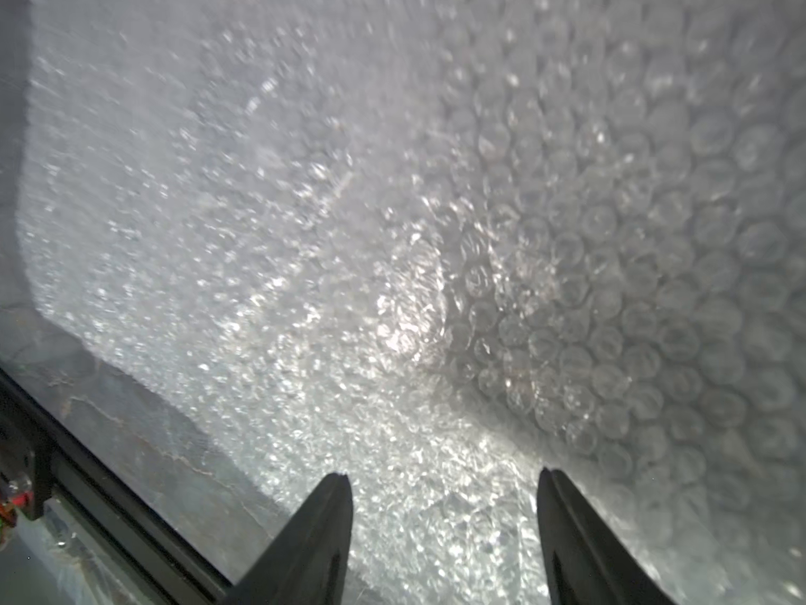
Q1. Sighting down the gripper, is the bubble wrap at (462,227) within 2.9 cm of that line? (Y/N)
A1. N

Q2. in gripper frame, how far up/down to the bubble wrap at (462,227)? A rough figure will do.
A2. You'd move 0.05 m up.

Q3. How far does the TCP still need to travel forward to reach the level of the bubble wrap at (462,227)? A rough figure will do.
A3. Close to 0.05 m.

